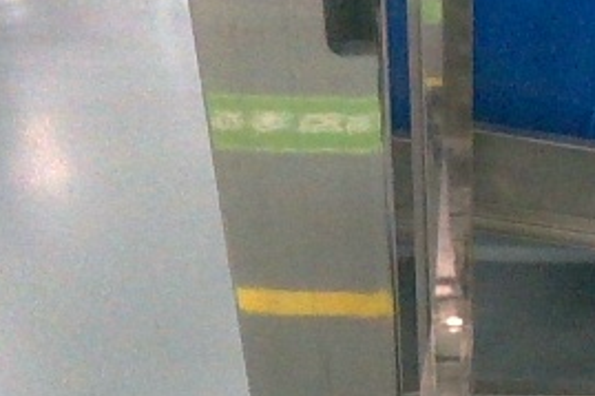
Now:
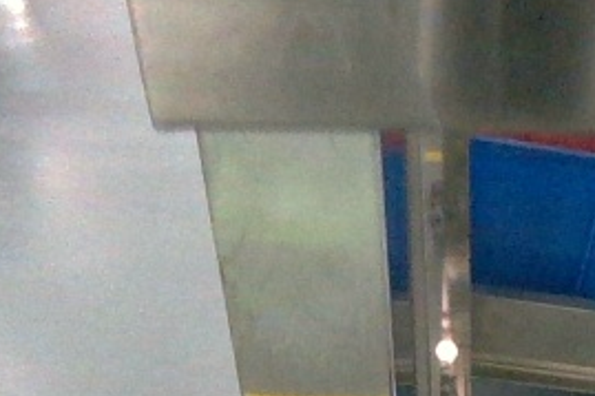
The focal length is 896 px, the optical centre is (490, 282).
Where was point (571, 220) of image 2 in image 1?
[584, 52]
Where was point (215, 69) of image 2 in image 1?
out of view
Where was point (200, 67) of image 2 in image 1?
out of view
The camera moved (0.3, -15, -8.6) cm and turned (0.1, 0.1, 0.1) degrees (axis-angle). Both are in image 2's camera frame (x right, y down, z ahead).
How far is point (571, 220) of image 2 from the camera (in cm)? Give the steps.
Same point in image 1: (584, 52)
Lens distortion: small
With the camera's turn undone = (584, 52) rotated by (-0.1, -0.1, -0.1) degrees = (582, 54)
Disparity in y = 54 − 220 = -166 px
Pixels from centre = 54 − 282 = -228 px
Depth = (focal length × move down − pixels from centre × move ahead) ÷ disparity = (896 × (-15) − (-228) × (-8.6)) ÷ (-166) = (-13440 − 1960.8) ÷ (-166) = -15400.8 ÷ (-166) = 92.8 cm
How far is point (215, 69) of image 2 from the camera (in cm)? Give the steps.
Same point in image 1: out of view, so can't triangulate
Estimated depth ≈ 17.3 cm
